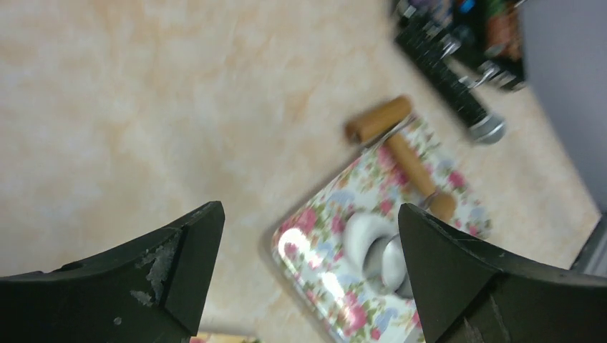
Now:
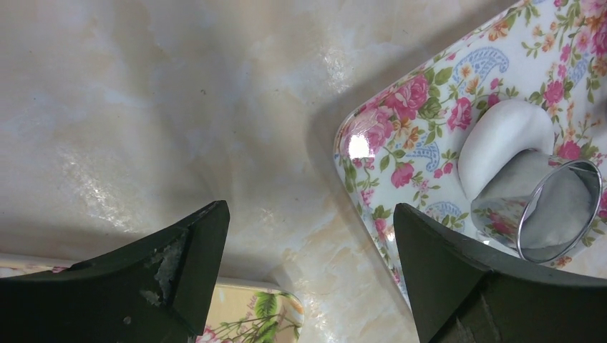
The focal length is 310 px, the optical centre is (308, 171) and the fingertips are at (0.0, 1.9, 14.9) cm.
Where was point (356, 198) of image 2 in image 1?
[291, 279]
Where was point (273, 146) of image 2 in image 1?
[241, 254]
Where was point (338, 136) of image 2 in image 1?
[273, 244]
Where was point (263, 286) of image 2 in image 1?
[244, 336]
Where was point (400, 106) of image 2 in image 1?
[303, 225]
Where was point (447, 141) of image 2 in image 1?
[334, 239]
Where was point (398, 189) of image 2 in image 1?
[314, 271]
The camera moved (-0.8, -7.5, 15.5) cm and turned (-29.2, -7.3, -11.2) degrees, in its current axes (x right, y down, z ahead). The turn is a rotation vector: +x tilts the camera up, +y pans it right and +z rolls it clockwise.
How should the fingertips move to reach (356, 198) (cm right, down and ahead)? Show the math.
Match in image 1: (291, 279)
Lens distortion: small
With the camera's turn undone = (291, 279) rotated by (29.2, 7.3, 11.2) degrees = (327, 116)
Disparity in y = 116 - 198 = -82 px
Pixels from centre = 116 - 171 = -55 px
Depth = (focal length * move down - pixels from centre * move ahead) / disparity = (310 * (-7.5) - (-55) * 15.5) / (-82) = (-2325 - (-852.5)) / (-82) = -1472.5 / (-82) = 18.0 cm
Right of the camera = (x - centre x) * depth / focal length = (356 - 308) * 18.0 / 310 = 2.8 cm
Down from the camera = (y - centre y) * depth / focal length = (198 - 171) * 18.0 / 310 = 1.6 cm
From the fingertips = (right, down, depth) - fingertips = (2.8, 1.6, 18.0) - (0.0, 1.9, 14.9) = (2.8, -0.3, 3.1) cm
Would the fingertips close on that exact spot? no
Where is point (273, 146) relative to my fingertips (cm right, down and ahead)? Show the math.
Match in image 1: (241, 254)
Lens distortion: small
With the camera's turn undone = (241, 254) rotated by (29.2, 7.3, 11.2) degrees = (283, 83)
Disparity in y = 83 - 146 = -63 px
Pixels from centre = 83 - 171 = -88 px
Depth = (focal length * move down - pixels from centre * move ahead) / disparity = (310 * (-7.5) - (-88) * 15.5) / (-63) = (-2325 - (-1364)) / (-63) = -961 / (-63) = 15.3 cm
Right of the camera = (x - centre x) * depth / focal length = (273 - 308) * 15.3 / 310 = -1.7 cm
Down from the camera = (y - centre y) * depth / focal length = (146 - 171) * 15.3 / 310 = -1.2 cm
From the fingertips = (right, down, depth) - fingertips = (-1.7, -1.2, 15.3) - (0.0, 1.9, 14.9) = (-1.7, -3.1, 0.4) cm
Would the fingertips close on that exact spot? no
